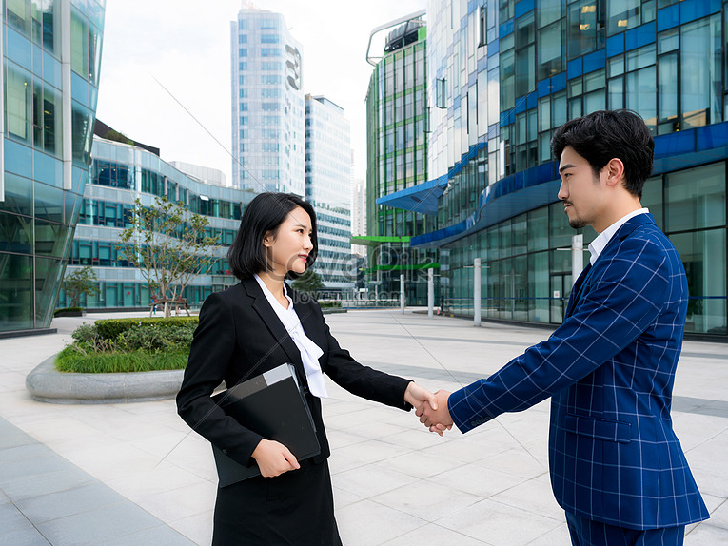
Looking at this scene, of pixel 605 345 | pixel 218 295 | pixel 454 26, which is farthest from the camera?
pixel 454 26

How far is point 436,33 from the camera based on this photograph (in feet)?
138

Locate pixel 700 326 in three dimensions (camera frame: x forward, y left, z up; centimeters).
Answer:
(1842, -1111, -177)

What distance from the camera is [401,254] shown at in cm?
6201

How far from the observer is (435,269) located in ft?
218

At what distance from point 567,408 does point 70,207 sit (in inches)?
1056

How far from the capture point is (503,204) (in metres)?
24.9

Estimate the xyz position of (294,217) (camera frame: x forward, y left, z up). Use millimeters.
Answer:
(2329, 296, 237)

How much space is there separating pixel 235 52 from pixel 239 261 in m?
25.6

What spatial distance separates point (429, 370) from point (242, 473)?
32.4 ft

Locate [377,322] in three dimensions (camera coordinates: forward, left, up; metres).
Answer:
(30.52, -0.73, -2.78)

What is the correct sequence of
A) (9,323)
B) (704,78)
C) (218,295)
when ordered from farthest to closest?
(9,323) > (704,78) > (218,295)

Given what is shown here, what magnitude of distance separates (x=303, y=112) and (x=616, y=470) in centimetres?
3263

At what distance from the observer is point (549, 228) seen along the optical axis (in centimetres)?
2489

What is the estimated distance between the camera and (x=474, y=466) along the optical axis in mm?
5359

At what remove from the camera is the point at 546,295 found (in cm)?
2497

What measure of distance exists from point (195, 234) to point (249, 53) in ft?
29.6

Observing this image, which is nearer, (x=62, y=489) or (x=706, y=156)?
(x=62, y=489)

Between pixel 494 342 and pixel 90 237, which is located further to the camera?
pixel 90 237

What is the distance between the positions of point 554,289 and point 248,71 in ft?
52.4

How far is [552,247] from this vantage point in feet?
80.8

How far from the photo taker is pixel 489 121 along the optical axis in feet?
89.6

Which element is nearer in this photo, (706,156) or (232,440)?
(232,440)
